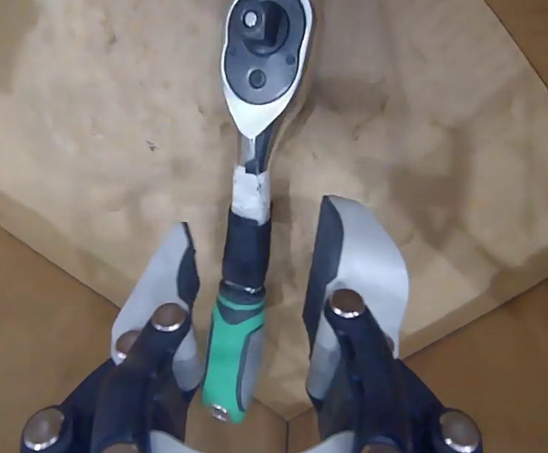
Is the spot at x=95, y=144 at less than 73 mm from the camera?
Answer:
No
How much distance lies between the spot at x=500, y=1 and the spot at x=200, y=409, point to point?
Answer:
234 mm
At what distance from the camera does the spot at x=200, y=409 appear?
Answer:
207 mm
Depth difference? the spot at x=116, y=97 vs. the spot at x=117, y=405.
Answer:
77 mm
